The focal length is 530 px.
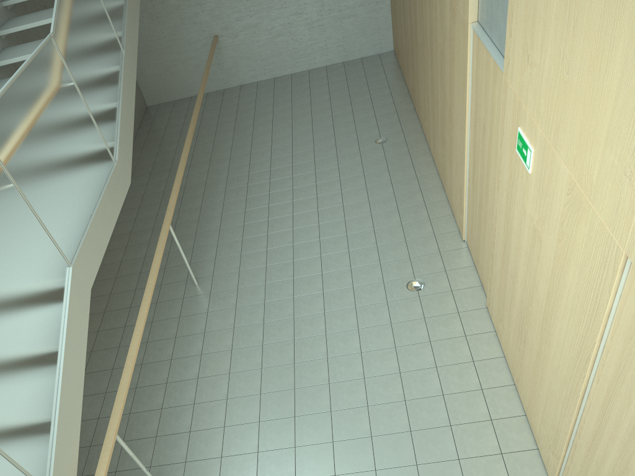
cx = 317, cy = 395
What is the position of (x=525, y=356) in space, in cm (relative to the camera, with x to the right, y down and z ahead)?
(156, -30, 395)

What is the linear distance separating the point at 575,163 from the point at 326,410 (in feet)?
8.76

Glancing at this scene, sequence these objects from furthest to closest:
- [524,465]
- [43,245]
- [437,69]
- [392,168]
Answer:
[392,168], [437,69], [524,465], [43,245]

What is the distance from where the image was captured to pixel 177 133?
29.4ft

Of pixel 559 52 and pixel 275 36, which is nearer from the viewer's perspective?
pixel 559 52

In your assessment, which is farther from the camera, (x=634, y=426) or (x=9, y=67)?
(x=9, y=67)

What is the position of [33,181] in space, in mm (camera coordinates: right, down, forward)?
(-1879, -1417, 3482)

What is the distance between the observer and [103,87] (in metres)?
4.73

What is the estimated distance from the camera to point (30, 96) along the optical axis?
3.59m

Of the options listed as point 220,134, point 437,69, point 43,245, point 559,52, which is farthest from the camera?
point 220,134

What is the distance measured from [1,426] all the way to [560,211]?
3.25 metres

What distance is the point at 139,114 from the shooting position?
31.5ft

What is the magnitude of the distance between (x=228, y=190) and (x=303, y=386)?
3956mm

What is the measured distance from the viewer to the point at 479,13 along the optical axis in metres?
4.07

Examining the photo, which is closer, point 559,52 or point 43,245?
point 559,52

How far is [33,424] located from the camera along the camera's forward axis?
313 cm

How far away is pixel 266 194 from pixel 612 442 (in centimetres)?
576

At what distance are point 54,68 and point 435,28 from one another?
12.5 ft

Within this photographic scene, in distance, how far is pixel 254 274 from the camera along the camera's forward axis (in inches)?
238

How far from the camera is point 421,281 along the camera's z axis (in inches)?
214

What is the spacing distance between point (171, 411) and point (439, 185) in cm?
424

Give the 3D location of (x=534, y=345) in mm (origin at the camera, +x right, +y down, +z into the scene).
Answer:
(1519, -350, 3682)

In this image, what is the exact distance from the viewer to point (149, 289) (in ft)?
15.7
